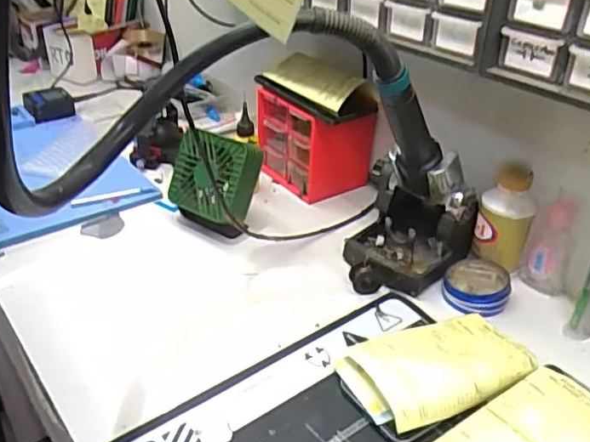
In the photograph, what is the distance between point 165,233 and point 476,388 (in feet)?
1.22

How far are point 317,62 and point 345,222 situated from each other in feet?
0.67

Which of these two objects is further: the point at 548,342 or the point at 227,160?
the point at 227,160

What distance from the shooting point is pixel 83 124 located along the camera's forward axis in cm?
86.6

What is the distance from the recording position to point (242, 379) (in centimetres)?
50.6

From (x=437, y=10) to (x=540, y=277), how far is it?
0.30 metres

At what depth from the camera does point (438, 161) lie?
1.887 ft

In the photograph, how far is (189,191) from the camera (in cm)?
66.9

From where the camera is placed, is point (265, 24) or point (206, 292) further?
point (206, 292)

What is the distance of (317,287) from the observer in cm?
61.3

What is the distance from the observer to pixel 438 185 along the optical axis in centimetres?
61.7

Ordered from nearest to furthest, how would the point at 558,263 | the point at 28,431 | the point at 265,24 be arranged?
the point at 265,24 → the point at 558,263 → the point at 28,431

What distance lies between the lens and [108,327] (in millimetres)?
716

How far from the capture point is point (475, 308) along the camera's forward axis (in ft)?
1.92

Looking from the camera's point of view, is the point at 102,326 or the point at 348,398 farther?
the point at 102,326

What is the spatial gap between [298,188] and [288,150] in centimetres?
4.9

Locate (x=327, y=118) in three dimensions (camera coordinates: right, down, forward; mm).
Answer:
(35, -114, 665)

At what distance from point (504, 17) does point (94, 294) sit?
52.7 centimetres

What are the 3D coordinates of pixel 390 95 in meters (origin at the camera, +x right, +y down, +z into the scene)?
(0.078, -0.103, 0.495)

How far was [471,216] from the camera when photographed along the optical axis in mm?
625

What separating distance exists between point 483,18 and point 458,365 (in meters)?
0.28

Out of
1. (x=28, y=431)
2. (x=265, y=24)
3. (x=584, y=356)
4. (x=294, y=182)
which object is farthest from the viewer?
(x=28, y=431)

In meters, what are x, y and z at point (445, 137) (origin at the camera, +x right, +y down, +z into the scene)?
(0.163, -0.091, 0.660)
